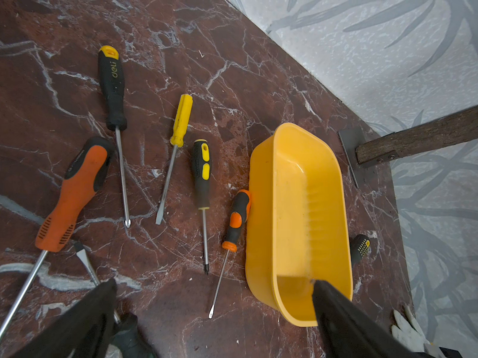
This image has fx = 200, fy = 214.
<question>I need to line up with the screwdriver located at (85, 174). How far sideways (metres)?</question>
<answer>0.111 metres left.</answer>
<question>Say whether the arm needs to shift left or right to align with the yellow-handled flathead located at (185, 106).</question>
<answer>Left.</answer>
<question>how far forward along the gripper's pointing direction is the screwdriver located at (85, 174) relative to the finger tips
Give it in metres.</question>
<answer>Approximately 0.096 metres.</answer>
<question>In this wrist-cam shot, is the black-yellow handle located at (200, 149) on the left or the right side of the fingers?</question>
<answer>Left.</answer>
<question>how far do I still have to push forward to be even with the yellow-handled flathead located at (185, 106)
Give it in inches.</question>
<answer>Approximately 8.2 inches.</answer>
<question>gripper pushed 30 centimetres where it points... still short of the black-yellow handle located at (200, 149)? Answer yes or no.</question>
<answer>No.</answer>
